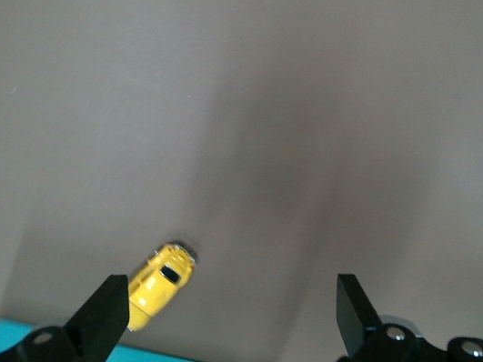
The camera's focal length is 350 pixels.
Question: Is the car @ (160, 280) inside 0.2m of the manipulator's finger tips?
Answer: nope

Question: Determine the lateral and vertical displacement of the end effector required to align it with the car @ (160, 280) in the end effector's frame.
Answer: 0.091m left, 0.097m down

